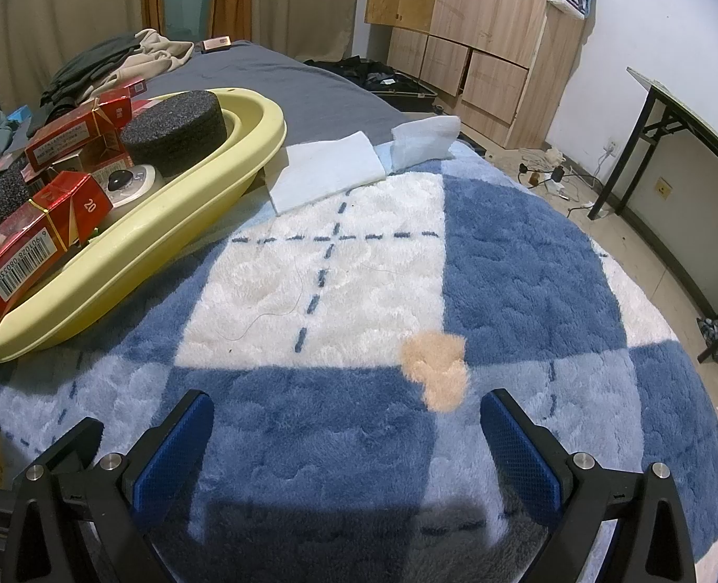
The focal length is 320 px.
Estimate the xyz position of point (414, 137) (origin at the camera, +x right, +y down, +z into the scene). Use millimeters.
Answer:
(37, -101, 195)

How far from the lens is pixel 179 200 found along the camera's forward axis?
0.122 meters

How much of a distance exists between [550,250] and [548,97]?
172.1 centimetres

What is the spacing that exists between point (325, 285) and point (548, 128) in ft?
6.341

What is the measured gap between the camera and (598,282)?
14.0 cm

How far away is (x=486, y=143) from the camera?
1408 mm

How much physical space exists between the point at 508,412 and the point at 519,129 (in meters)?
1.703

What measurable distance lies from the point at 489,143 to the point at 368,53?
118.7 cm

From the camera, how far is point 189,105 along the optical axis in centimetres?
16.1

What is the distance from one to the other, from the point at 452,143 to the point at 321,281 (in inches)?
6.35

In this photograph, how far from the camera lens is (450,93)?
1.504 meters

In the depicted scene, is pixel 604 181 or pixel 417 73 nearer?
pixel 604 181

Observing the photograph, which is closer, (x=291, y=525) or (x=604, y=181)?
(x=291, y=525)

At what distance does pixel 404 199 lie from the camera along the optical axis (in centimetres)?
16.7

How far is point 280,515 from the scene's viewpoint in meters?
0.080

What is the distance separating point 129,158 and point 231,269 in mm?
129

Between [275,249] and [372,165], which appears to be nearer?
[275,249]

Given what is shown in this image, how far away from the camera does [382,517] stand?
83 mm

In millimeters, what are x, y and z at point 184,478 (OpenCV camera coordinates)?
(-51, 55, 74)

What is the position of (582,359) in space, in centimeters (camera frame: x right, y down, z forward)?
(9.5, 2.8, 11.1)

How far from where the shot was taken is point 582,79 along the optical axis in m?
1.127

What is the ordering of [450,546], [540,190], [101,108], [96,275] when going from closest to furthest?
[450,546], [96,275], [101,108], [540,190]

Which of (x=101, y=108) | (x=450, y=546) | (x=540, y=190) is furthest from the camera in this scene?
(x=540, y=190)
